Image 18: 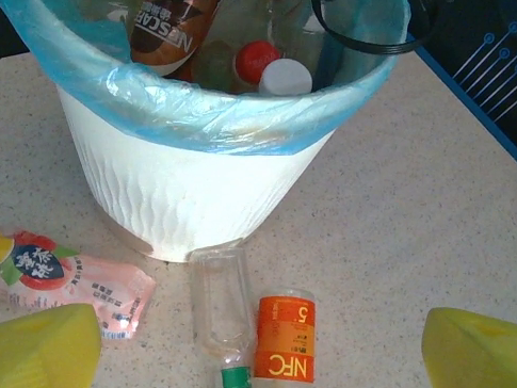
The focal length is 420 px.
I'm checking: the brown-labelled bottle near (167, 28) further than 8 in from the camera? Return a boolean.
True
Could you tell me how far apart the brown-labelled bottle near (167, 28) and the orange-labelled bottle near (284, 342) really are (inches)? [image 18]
Around 12 in, point to point.
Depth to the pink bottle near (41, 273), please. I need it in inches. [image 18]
About 14 in from the camera.
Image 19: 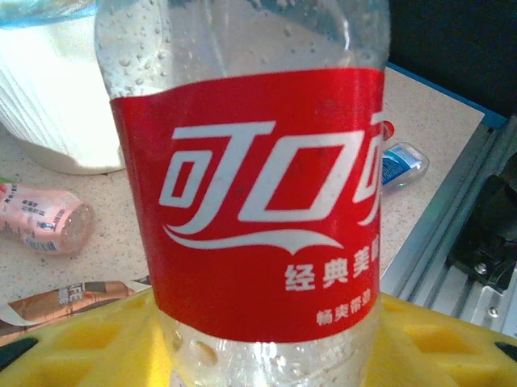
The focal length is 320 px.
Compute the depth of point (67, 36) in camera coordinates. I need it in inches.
Point (67, 36) sits about 11 in away.
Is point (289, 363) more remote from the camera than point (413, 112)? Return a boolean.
False
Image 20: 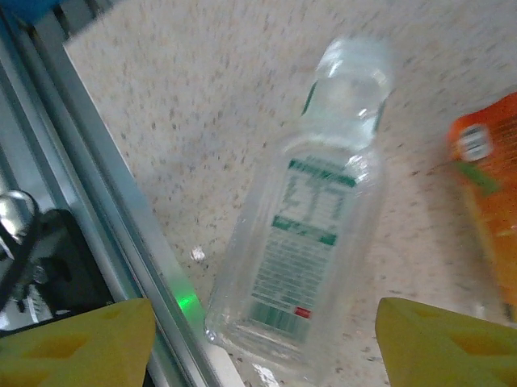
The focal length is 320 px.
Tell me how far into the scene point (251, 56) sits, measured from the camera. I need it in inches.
Maybe 8 in.
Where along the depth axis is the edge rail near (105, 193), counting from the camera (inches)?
Roughly 9 in from the viewpoint.
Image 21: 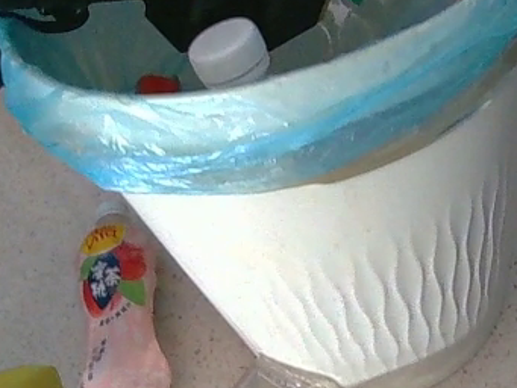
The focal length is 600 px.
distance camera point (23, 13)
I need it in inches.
About 11 in.
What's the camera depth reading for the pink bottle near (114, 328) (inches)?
Its depth is about 18 in.
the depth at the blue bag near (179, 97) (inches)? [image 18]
Approximately 8 in.
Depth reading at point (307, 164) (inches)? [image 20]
Around 5 in.
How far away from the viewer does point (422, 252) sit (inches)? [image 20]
Estimated at 7 in.
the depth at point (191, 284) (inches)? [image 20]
Approximately 8 in.
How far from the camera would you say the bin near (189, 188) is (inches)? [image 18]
Looks like 12 in.
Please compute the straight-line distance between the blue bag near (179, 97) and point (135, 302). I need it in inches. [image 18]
Somewhere around 9 in.
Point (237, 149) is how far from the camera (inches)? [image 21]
Around 8 in.
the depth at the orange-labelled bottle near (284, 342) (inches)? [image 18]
16 in.
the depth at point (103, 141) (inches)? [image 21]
It's 9 in away.
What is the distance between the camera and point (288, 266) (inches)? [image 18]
20 in.
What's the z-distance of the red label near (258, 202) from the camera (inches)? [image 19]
2 in or so.
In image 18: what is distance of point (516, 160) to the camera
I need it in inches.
Its depth is about 28 in.
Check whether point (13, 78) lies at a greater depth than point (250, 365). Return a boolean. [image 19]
True
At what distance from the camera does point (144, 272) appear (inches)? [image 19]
Point (144, 272) sits about 14 in away.
